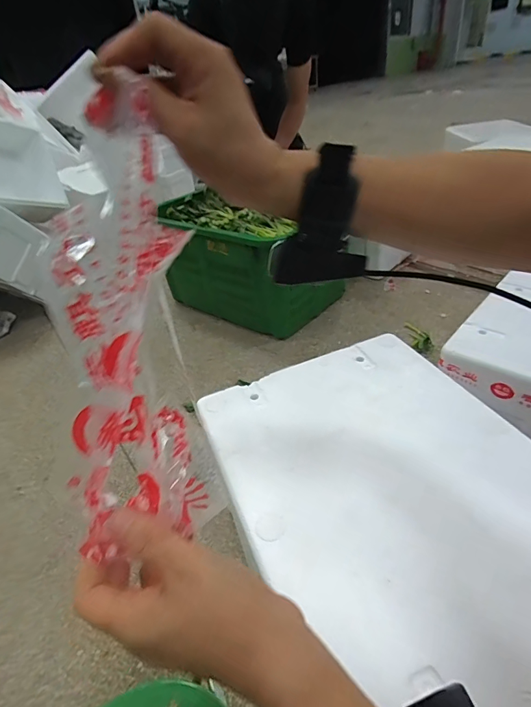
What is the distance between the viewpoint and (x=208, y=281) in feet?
4.677

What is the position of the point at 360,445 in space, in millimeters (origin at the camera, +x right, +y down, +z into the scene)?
(145, 140, 614)

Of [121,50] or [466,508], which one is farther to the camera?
[466,508]

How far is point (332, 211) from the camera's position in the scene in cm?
27.8

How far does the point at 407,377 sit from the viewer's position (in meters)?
0.711

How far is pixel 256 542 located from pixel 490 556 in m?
0.271

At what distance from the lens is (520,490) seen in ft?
1.709

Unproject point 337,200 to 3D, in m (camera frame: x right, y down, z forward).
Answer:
(0.049, -0.104, 0.271)

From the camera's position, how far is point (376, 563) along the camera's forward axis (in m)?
0.465

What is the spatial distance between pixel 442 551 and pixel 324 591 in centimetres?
14.8

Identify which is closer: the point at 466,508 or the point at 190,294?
the point at 466,508

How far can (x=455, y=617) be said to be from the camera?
1.357ft

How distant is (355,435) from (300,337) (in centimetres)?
74.0

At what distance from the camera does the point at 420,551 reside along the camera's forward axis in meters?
0.473

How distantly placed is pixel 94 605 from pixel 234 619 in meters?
0.084

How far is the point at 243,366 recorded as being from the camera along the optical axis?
4.113 feet

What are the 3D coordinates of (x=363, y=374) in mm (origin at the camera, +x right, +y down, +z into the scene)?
(179, 39, 738)

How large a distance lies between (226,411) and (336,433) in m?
0.192

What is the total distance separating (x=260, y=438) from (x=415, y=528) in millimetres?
251

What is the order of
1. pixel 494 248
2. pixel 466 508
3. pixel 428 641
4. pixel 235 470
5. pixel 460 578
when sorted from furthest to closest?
pixel 235 470 → pixel 466 508 → pixel 460 578 → pixel 428 641 → pixel 494 248

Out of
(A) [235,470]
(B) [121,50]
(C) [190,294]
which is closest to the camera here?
(B) [121,50]

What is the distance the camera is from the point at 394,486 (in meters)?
0.550

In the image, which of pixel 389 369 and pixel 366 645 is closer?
pixel 366 645
